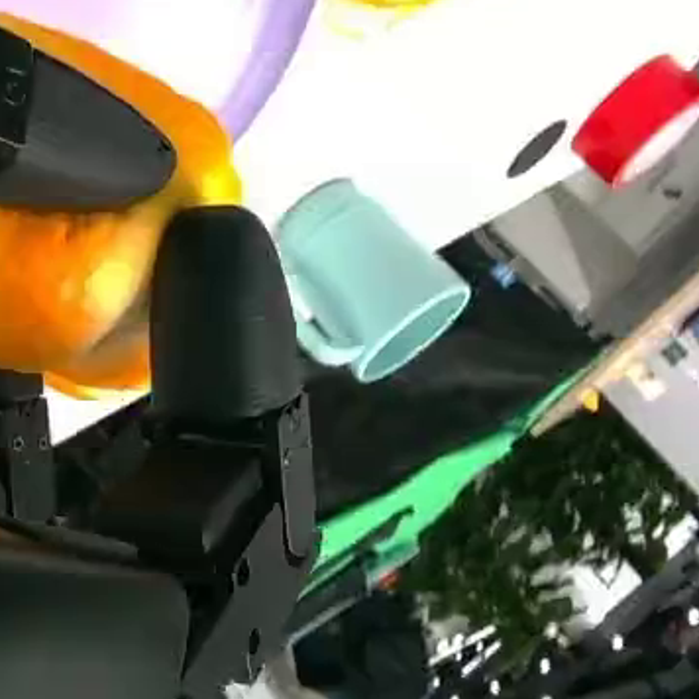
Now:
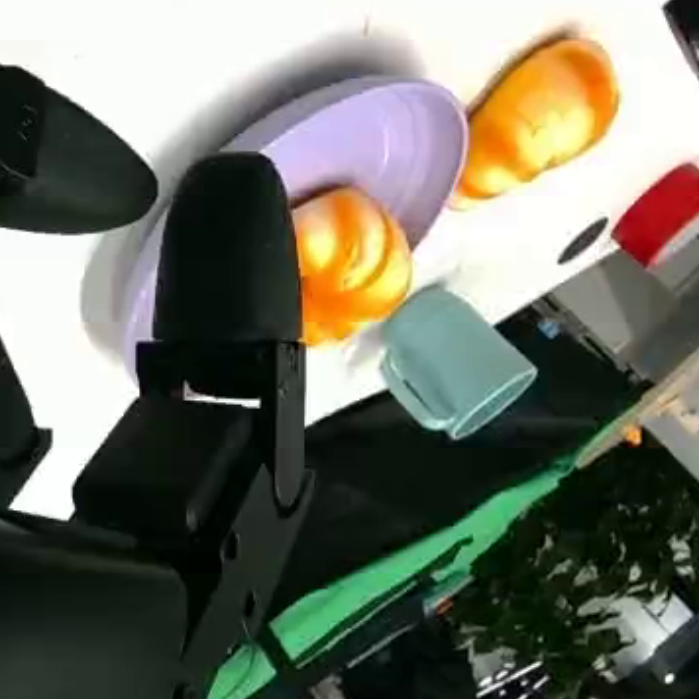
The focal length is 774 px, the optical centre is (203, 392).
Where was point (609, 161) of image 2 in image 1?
[570, 28]
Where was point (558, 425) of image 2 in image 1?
[508, 382]
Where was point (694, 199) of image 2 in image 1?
[672, 99]
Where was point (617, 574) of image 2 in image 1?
[571, 542]
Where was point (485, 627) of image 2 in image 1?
[440, 595]
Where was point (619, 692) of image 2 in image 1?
[571, 656]
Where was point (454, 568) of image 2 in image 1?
[397, 540]
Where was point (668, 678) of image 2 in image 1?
[617, 643]
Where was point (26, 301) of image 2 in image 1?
out of view
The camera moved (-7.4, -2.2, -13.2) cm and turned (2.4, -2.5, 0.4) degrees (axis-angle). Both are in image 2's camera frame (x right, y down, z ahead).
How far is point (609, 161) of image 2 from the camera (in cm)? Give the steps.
In image 1: (570, 28)
Lens distortion: small
With the camera's turn undone = (570, 28) rotated by (-2.4, 2.5, -0.4) degrees = (602, 57)
Shift in y = 57 - 161 = -104 px
Pixels from centre = 57 - 392 = -335 px
Depth = (focal length * move down - pixels from centre * move ahead) / shift = (774 * (-2.2) - (-335) * (-13.2)) / (-104) = (-1702.8 - 4422) / (-104) = -6124.8 / (-104) = 58.9 cm
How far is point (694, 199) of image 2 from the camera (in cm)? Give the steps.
In image 1: (672, 99)
Lens distortion: too large to triangulate
Depth by eye ≈ 69.3 cm
